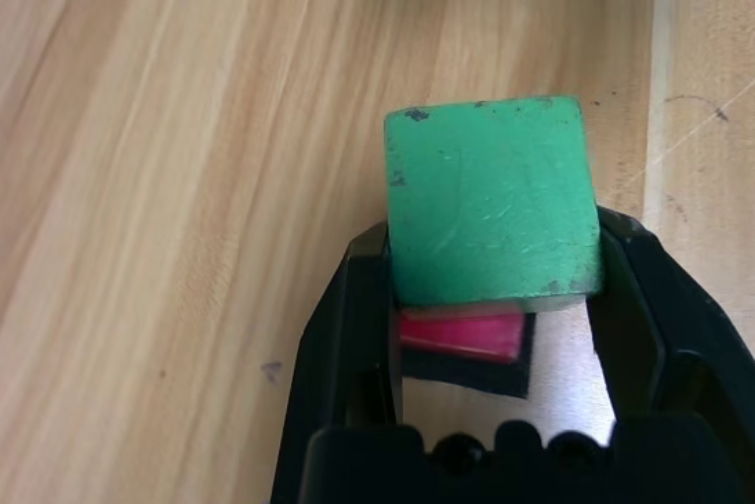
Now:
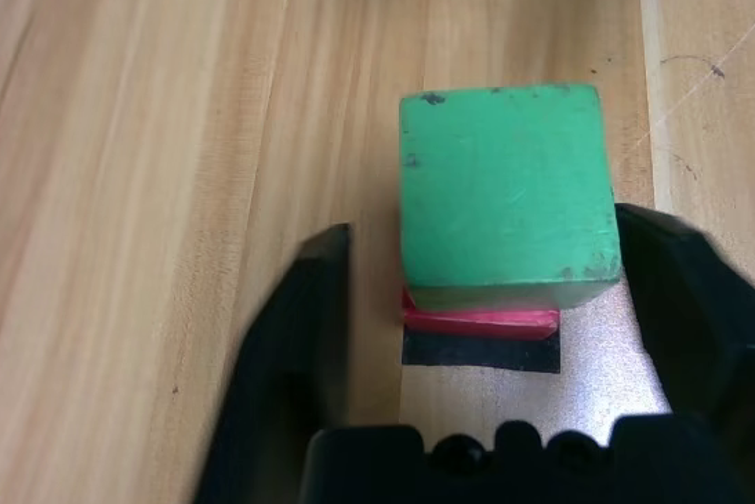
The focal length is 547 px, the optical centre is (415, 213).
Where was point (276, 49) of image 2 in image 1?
[291, 54]
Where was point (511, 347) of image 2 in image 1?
[482, 368]
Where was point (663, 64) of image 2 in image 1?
[667, 102]
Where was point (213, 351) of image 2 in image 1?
[201, 340]
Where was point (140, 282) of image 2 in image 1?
[141, 268]
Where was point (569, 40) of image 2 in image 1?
[576, 70]
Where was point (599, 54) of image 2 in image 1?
[604, 87]
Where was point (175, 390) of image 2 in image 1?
[163, 372]
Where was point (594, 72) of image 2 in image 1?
[597, 104]
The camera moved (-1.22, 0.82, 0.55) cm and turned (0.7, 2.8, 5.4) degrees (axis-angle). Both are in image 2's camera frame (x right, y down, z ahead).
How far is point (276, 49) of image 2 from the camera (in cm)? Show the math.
Match in image 1: (291, 54)
Lens distortion: small
Corrected for the turn = (291, 54) rotated by (-0.7, -2.8, -5.4) degrees = (249, 73)
Parallax in x = 249 − 276 = -27 px
Pixels from centre = 249 − 415 = -166 px
Depth = (focal length × move right − pixels from centre × move ahead) / parallax = (547 × (-1.22) − (-166) × 0.55) / (-27) = (-667.34 − (-91.3)) / (-27) = -576.04 / (-27) = 21.3 cm
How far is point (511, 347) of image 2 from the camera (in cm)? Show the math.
Match in image 1: (482, 368)
Lens distortion: small
Corrected for the turn = (482, 368) rotated by (-0.7, -2.8, -5.4) degrees = (470, 369)
Parallax in x = 470 − 511 = -41 px
Pixels from centre = 470 − 415 = 55 px
Depth = (focal length × move right − pixels from centre × move ahead) / parallax = (547 × (-1.22) − 55 × 0.55) / (-41) = (-667.34 − 30.25) / (-41) = -697.59 / (-41) = 17.0 cm
